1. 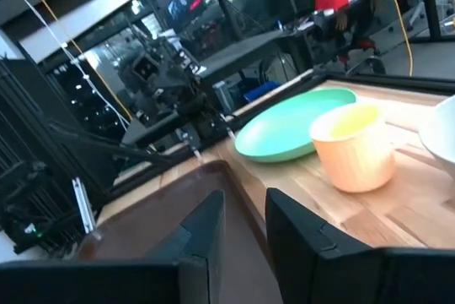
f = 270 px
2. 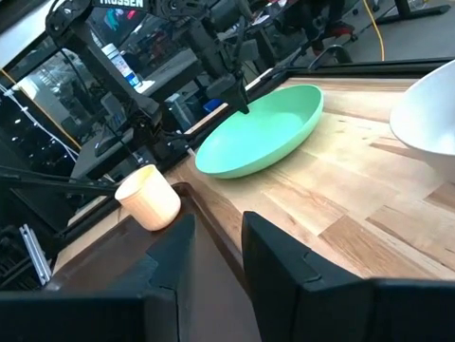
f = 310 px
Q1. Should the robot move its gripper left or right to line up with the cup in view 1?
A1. right

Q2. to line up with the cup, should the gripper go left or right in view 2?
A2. left

